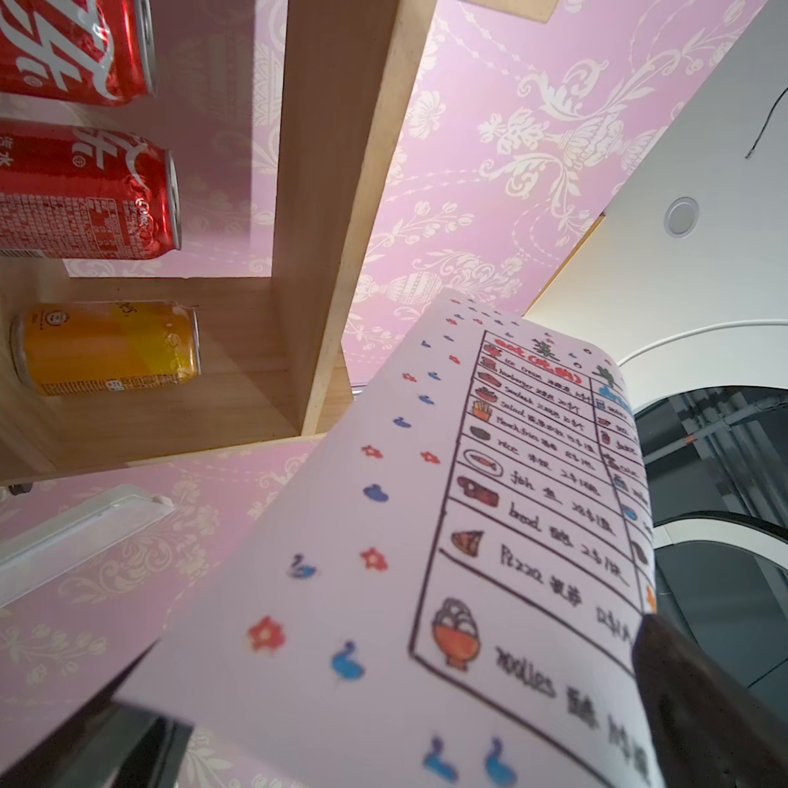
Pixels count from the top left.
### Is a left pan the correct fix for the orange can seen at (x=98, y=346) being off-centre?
yes

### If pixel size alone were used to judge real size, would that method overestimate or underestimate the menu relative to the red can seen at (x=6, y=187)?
overestimate

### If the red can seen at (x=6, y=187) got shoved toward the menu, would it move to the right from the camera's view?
yes

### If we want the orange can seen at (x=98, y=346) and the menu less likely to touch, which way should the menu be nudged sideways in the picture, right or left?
right

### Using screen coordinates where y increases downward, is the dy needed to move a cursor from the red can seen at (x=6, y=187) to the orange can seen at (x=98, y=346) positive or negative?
positive

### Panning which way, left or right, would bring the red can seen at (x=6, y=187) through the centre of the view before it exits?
left

